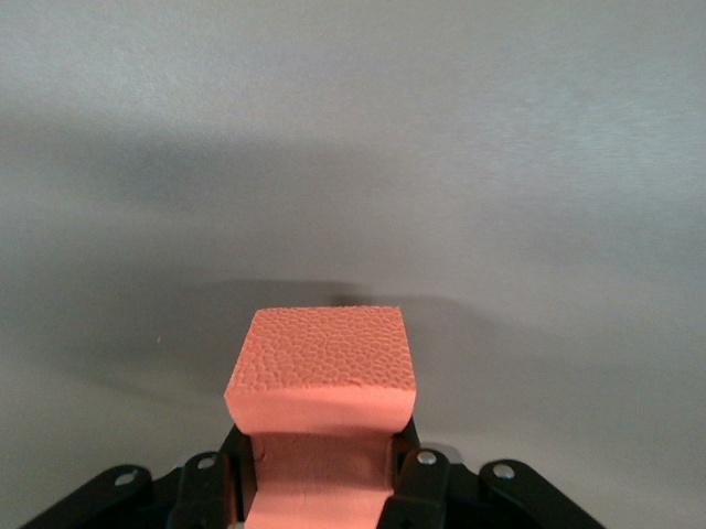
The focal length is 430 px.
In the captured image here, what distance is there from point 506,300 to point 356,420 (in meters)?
0.114

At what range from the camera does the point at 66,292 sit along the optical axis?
228 mm

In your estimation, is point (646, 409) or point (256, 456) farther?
point (646, 409)

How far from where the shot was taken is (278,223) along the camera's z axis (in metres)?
0.212

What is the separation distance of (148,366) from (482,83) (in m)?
0.225

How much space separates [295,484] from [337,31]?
18.4cm

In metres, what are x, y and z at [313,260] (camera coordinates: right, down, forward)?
(-0.021, -0.003, 0.216)

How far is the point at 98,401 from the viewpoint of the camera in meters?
0.245

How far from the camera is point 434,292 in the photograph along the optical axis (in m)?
0.215

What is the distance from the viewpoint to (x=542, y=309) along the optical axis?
0.212 m

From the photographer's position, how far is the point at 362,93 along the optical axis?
7.68 inches

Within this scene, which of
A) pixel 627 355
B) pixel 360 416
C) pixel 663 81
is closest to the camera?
pixel 360 416

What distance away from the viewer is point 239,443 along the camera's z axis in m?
0.127

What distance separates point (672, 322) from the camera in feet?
0.682

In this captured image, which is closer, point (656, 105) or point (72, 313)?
point (656, 105)

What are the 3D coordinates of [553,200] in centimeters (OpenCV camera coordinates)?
(9.3, -3.1, 20.0)

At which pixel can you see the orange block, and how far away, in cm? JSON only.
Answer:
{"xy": [321, 379], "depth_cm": 13.2}

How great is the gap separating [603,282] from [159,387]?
24.1 cm
